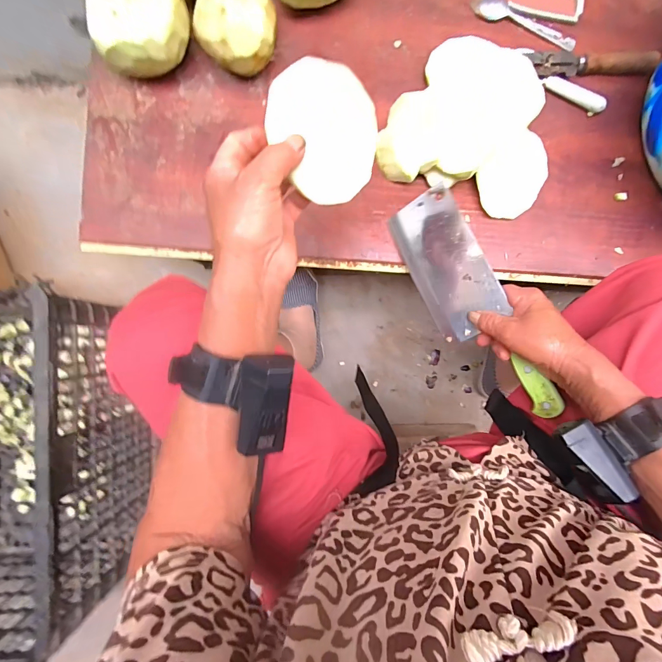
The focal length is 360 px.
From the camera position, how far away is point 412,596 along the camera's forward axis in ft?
0.617

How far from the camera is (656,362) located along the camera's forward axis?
1.015 ft

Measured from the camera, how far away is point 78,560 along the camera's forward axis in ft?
1.738

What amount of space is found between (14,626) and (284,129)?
0.768 m

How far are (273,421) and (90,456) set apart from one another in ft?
1.570

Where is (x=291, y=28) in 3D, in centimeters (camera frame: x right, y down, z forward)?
(-4.6, -37.1, 45.0)

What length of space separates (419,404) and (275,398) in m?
0.554

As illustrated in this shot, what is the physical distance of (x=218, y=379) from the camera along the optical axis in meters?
0.253

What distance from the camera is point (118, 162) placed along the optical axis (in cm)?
45.9

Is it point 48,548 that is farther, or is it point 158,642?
point 48,548

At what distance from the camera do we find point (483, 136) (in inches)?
16.76

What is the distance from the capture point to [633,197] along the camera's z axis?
0.446 meters

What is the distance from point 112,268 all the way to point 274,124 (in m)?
0.636

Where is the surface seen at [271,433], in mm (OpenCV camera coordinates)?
(-38, 68, 242)

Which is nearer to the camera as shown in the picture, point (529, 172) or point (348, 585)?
point (348, 585)

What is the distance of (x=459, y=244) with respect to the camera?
1.321 feet

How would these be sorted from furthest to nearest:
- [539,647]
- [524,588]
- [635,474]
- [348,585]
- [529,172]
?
[529,172] > [635,474] > [348,585] > [524,588] > [539,647]

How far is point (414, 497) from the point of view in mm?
282

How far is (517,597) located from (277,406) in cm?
16.8

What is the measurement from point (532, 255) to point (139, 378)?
467mm

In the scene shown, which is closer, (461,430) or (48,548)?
(48,548)

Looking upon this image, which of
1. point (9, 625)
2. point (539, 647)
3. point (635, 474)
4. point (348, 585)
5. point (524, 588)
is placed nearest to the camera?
point (539, 647)

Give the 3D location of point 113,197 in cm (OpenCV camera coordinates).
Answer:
(-26.3, -16.3, 45.9)
